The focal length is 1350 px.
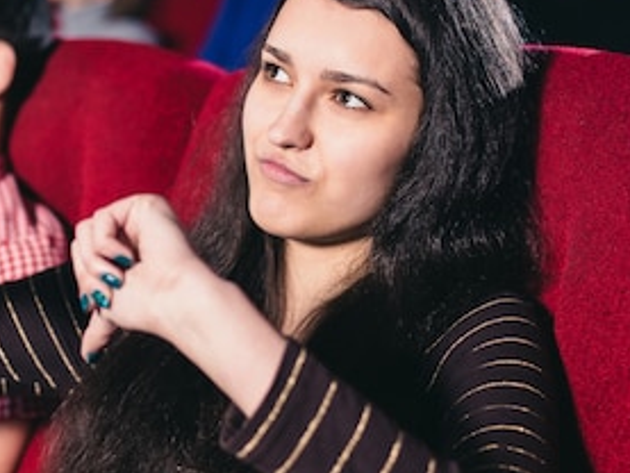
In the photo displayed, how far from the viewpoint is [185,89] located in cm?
98

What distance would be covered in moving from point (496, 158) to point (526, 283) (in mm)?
72

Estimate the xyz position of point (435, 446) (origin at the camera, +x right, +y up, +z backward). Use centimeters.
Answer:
(6, -11, -68)

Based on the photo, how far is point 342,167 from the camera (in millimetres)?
704

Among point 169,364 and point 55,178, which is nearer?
point 169,364

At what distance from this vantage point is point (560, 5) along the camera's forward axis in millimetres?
1525

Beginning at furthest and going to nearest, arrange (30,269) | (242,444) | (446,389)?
1. (30,269)
2. (446,389)
3. (242,444)

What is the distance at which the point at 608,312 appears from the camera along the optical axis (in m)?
0.70

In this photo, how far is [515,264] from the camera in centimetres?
74

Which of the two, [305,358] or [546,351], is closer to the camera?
[305,358]

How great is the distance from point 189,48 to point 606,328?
1.42 metres

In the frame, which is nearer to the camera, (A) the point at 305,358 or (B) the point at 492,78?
(A) the point at 305,358

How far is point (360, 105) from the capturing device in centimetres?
71

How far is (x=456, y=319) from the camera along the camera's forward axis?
2.36 ft

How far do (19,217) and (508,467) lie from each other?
48 centimetres

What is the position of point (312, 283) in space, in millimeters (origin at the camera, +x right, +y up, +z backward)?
(-2, -27, -781)

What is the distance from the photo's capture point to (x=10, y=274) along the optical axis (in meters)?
0.91

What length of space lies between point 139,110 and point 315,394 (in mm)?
437

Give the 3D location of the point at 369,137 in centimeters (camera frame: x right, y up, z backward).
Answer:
(3, 5, -70)

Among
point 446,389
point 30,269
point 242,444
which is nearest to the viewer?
point 242,444

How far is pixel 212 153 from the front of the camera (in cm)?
90

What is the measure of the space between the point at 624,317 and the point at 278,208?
184 millimetres

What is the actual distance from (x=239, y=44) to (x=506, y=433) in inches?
47.4
